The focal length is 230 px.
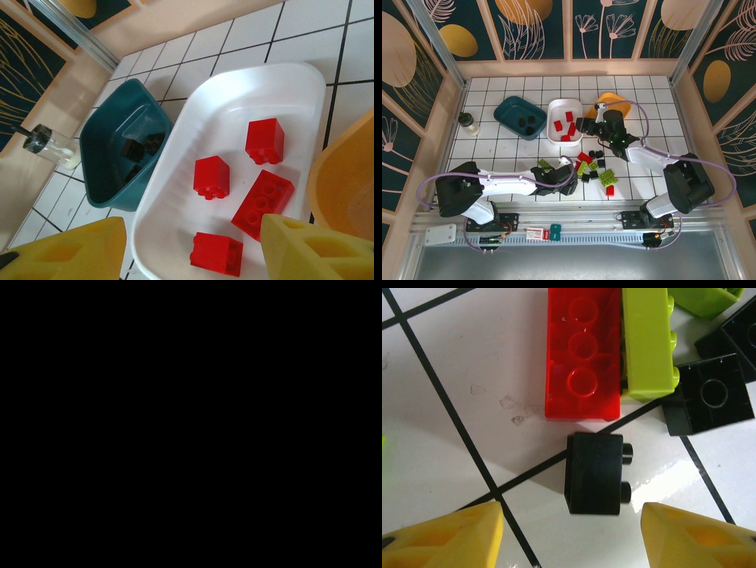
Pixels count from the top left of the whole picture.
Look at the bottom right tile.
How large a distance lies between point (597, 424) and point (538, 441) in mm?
32

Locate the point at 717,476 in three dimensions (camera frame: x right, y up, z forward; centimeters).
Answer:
(8.1, -2.5, 12.4)

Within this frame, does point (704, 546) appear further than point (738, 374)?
No

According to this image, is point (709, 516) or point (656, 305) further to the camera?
point (709, 516)

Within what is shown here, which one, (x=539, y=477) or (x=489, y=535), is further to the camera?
(x=539, y=477)

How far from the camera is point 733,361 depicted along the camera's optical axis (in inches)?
4.09

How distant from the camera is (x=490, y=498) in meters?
0.114

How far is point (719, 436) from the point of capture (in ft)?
0.410

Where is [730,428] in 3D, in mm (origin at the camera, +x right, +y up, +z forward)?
(89, 1, 126)

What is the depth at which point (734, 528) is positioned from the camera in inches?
2.70

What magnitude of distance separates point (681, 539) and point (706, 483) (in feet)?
0.239

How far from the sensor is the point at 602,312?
10.2 centimetres

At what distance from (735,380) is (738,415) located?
16 mm

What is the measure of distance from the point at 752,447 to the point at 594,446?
9.9cm

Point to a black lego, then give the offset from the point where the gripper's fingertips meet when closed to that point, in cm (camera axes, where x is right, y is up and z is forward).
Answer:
(595,473), offset (0.9, 1.7, -0.6)

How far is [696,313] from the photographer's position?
4.85 inches

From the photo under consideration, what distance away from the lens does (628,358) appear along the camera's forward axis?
0.092 metres

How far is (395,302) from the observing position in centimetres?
11.5

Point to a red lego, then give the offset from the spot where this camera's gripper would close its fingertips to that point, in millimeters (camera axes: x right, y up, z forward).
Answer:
(584, 352), offset (6, 68, 7)
